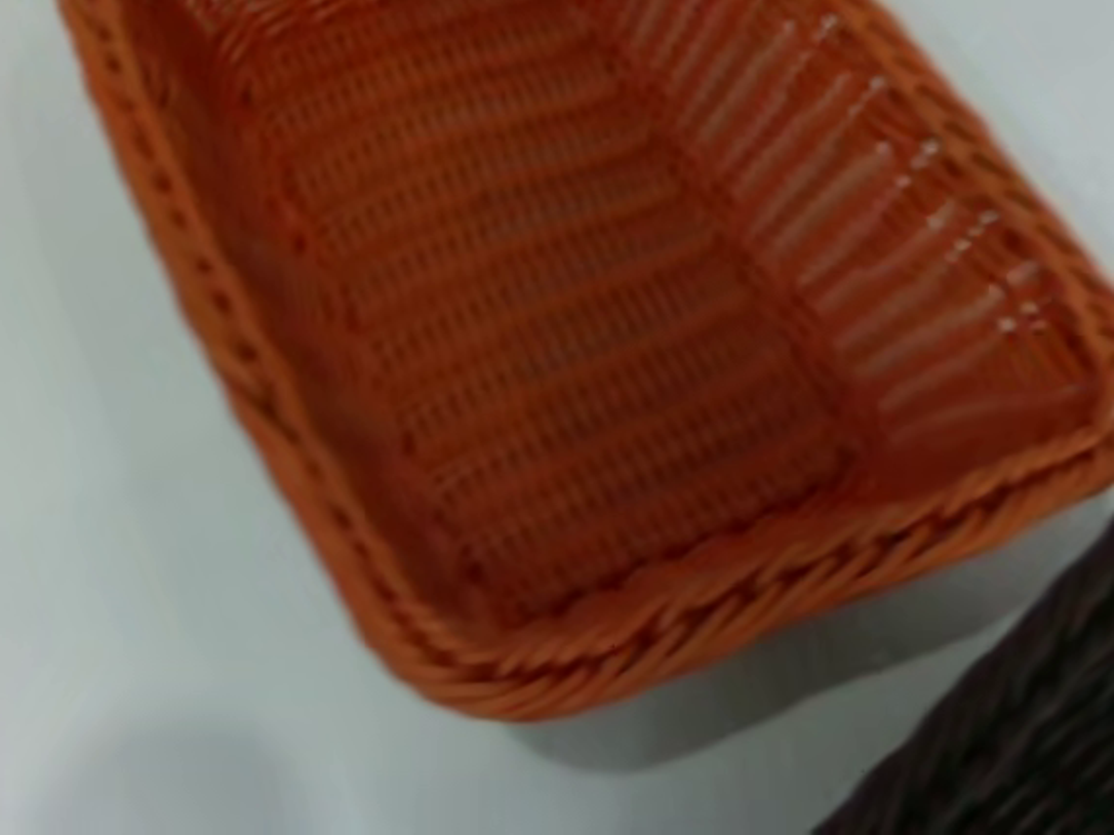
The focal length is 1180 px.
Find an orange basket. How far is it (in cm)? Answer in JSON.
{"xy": [631, 309], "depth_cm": 35.6}
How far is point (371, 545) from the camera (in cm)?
24.3
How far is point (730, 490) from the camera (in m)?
0.33
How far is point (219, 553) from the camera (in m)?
0.33
